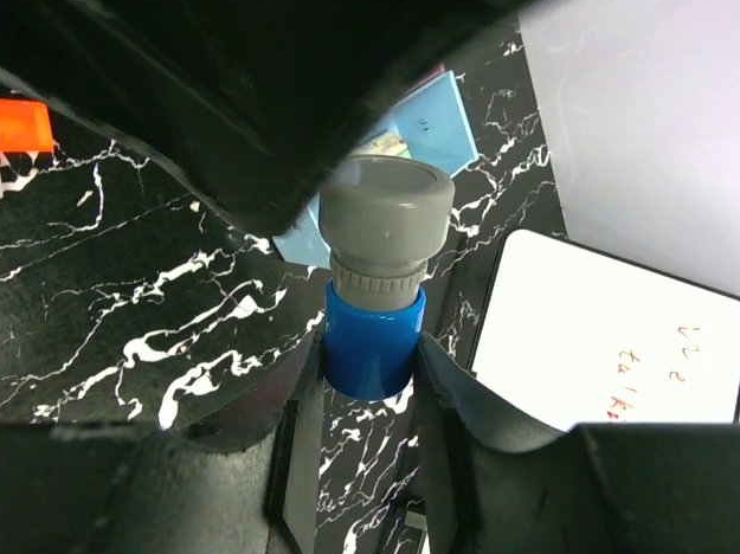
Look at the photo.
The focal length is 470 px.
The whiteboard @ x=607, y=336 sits 48.6 centimeters from the camera.
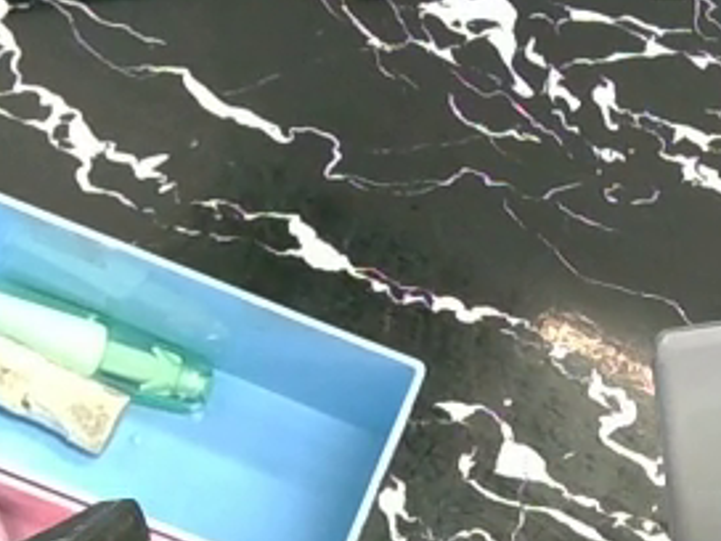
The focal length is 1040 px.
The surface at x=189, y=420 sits 36.0 centimeters from the camera.
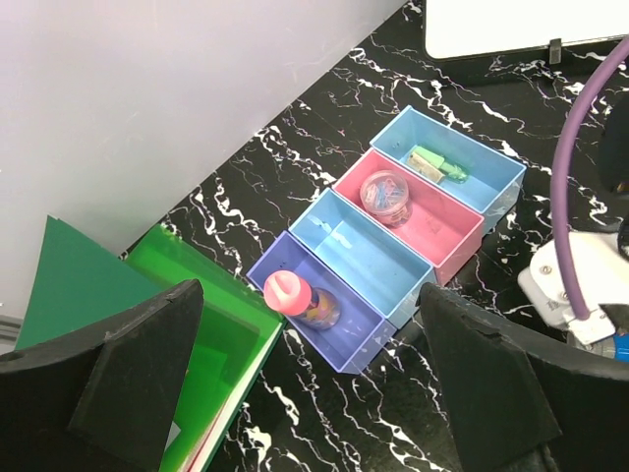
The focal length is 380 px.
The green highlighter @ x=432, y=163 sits 50.7 centimeters from the camera.
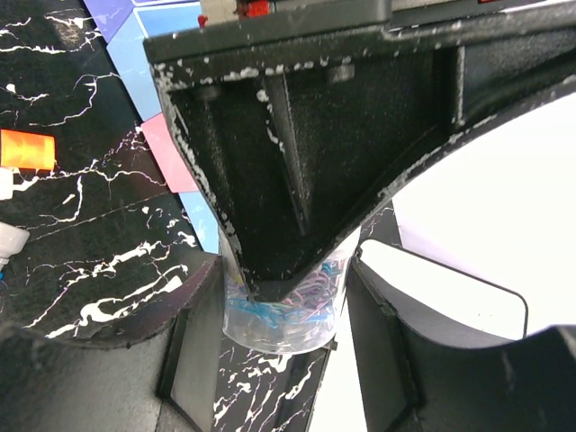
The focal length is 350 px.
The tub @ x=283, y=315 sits 12.9 centimeters from the camera.
